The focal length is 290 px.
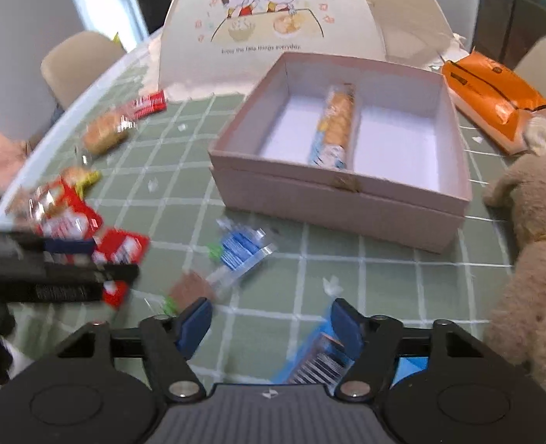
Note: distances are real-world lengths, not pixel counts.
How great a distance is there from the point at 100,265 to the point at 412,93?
36.3 cm

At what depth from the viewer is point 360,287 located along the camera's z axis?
20.8cm

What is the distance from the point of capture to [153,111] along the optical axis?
394mm

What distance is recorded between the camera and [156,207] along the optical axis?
0.918 ft

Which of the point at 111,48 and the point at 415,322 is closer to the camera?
the point at 415,322

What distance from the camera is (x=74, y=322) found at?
0.214m

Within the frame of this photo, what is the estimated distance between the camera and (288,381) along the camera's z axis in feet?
0.541

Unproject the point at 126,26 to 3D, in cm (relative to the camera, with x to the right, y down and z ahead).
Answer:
(-149.0, -203.4, 220.2)

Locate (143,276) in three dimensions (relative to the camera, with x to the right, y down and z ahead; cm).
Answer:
(-11.5, 4.7, 23.5)

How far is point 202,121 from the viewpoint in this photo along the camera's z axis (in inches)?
14.05

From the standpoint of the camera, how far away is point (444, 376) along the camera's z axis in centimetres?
5.3

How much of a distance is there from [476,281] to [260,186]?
0.643 feet

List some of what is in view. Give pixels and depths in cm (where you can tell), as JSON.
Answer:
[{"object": "plush toy", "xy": [539, 245]}, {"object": "pink box", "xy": [344, 202], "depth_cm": 20.8}, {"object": "blue snack packet", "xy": [317, 362], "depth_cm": 16.9}]

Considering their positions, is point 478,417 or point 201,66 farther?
point 201,66

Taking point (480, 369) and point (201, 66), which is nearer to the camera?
point (480, 369)

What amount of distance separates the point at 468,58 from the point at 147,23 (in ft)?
11.405

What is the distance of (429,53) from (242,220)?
0.479 m

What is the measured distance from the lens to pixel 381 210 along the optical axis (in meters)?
0.200
